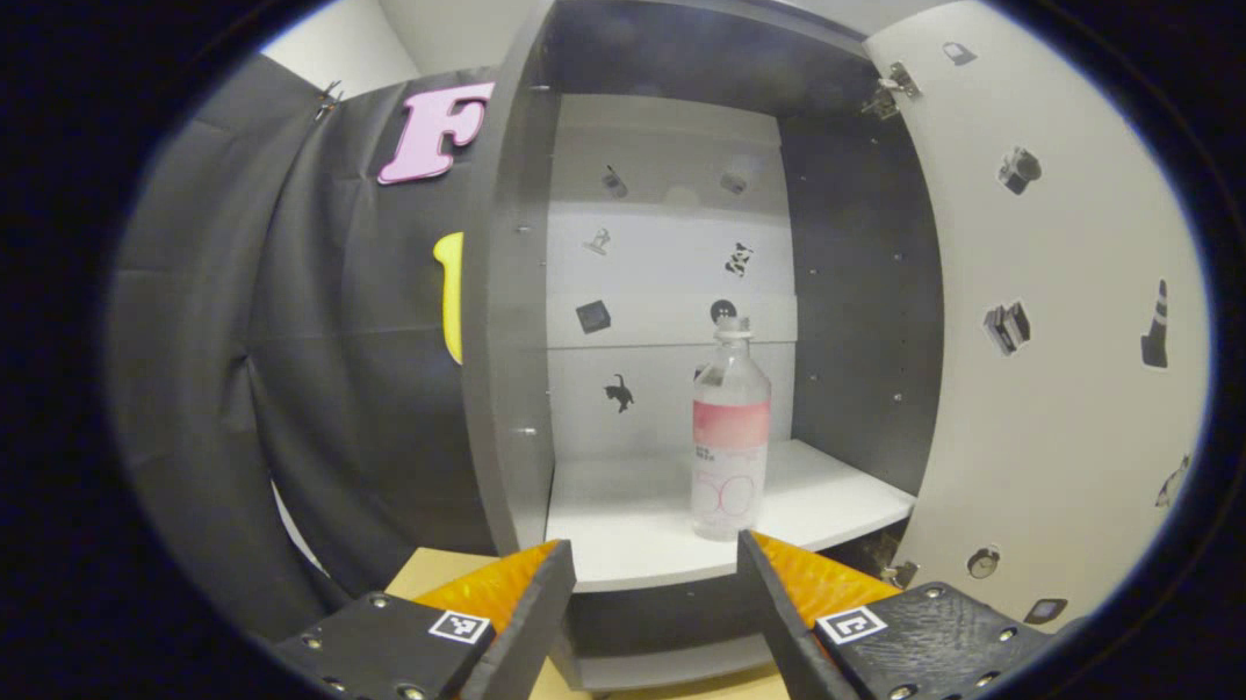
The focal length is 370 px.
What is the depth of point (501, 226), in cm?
18.7
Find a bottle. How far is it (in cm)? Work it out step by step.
Location: (732, 385)
Endpoints: (694, 427), (769, 429)
Apparent span = √((769 - 694)² + (429 - 427)²) = 75 px
Physical span ≈ 5.7 cm
Distance = focal length · physical span / apparent span = 370 · 5.7 / 75 = 28.1 cm
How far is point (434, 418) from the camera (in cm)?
59.8
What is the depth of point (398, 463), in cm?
58.2
